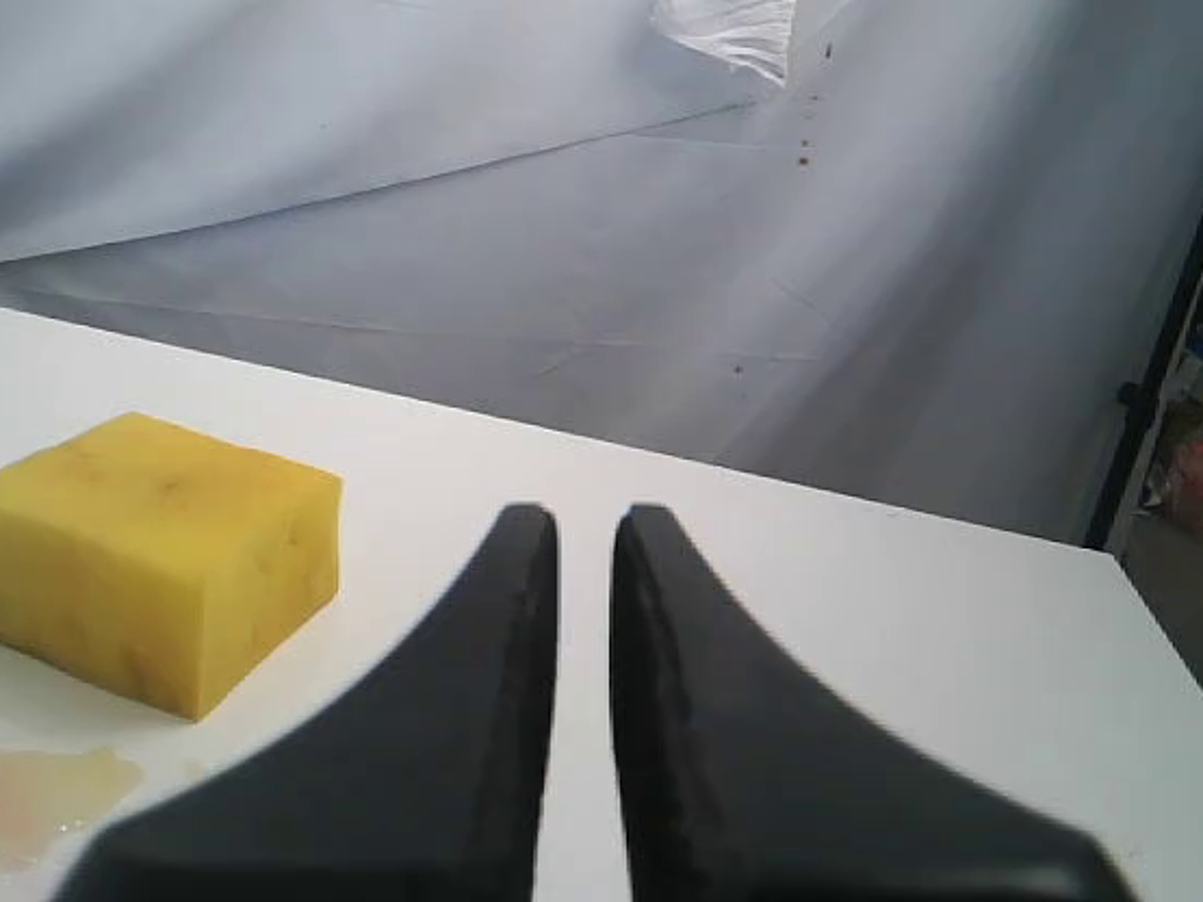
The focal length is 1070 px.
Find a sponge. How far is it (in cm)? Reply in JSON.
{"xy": [148, 553], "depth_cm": 40.3}
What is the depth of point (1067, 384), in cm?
125.5
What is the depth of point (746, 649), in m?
0.09
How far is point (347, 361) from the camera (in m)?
1.28
